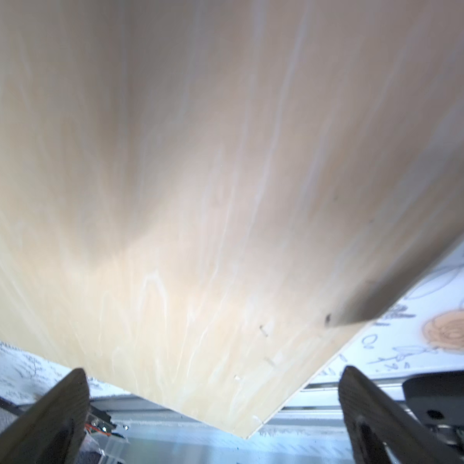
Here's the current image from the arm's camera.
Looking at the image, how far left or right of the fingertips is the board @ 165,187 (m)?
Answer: left by 0.017 meters
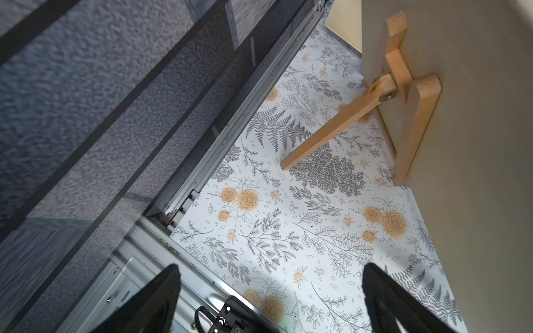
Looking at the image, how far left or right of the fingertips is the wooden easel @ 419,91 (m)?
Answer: right by 0.123 meters
